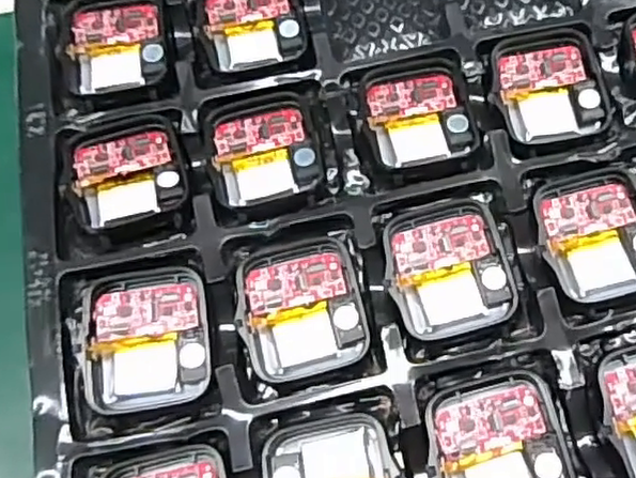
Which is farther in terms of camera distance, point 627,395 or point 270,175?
point 270,175

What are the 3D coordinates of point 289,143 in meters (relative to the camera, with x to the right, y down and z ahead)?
(-0.009, -0.033, 0.245)

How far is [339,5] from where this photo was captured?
0.880ft

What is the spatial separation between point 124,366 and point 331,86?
11.6cm

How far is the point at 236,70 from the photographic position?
259mm

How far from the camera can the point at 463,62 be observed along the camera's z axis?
24.3 centimetres

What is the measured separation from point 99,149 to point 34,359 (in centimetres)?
7.4

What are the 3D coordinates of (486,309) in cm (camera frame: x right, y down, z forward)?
(5.3, 2.2, 21.1)

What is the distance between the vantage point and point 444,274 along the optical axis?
219 mm

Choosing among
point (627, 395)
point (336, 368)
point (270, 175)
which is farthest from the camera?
point (270, 175)

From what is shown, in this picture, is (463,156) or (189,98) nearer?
(463,156)

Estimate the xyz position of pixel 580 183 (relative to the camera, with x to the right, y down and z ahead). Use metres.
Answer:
(0.087, -0.018, 0.218)

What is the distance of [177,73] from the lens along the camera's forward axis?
258 mm

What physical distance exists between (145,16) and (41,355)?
0.13m

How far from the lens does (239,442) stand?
206 millimetres

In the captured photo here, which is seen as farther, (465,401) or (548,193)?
(548,193)

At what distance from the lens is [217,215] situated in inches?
9.15

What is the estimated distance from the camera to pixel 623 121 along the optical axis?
0.23m

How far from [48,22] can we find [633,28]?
0.701 ft

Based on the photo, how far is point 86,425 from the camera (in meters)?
0.22

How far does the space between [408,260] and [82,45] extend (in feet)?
0.48

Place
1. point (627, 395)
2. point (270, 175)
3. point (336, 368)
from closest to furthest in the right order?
point (627, 395) < point (336, 368) < point (270, 175)

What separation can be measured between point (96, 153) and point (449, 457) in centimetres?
15.5
